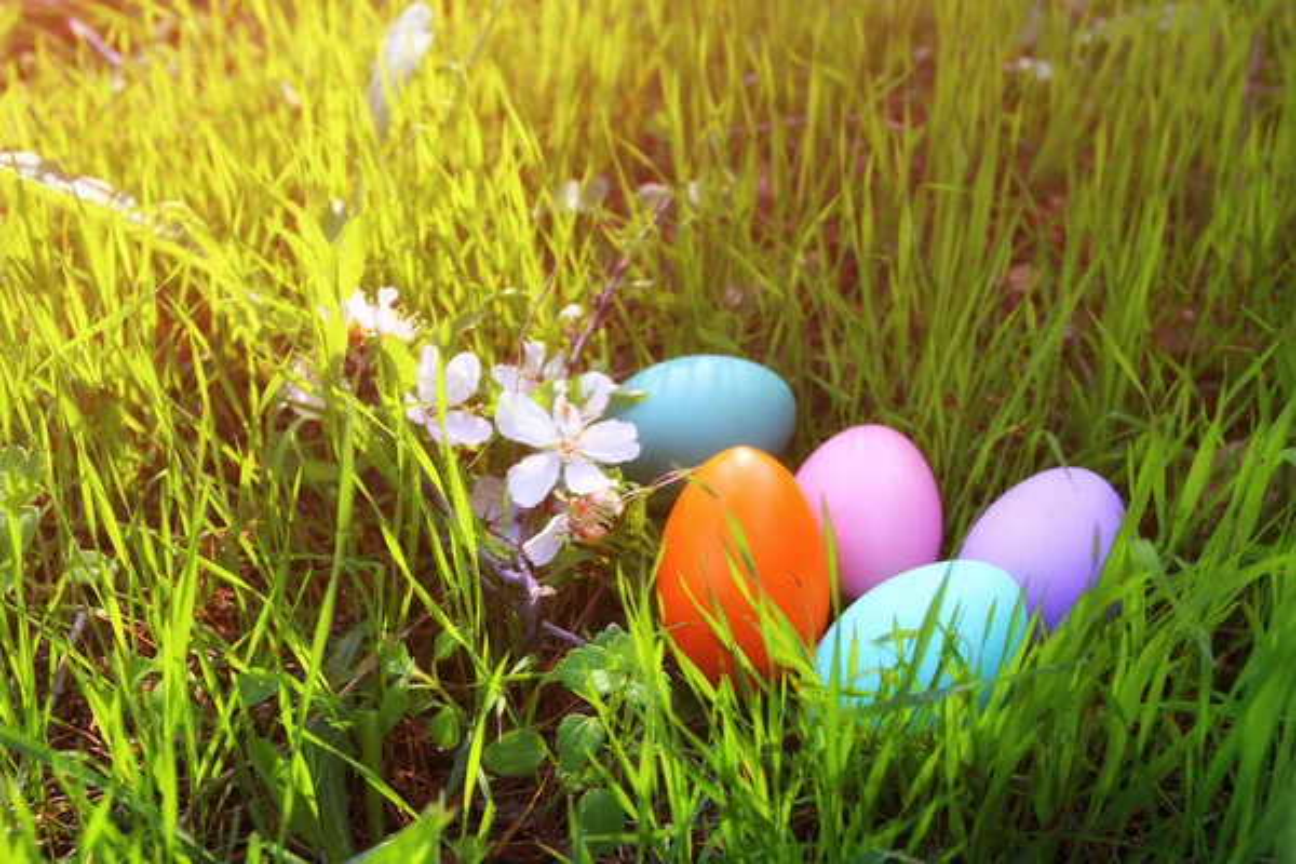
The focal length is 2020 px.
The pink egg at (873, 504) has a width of 4.0 centimeters.
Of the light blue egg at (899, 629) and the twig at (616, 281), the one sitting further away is the twig.
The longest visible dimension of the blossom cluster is 8.7 centimeters.
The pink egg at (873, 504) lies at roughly 52.3 centimeters from the camera.
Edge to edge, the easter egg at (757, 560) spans 4.0 centimeters.
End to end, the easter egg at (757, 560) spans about 5.7 centimeters.
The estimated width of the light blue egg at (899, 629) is 3.5 centimeters.
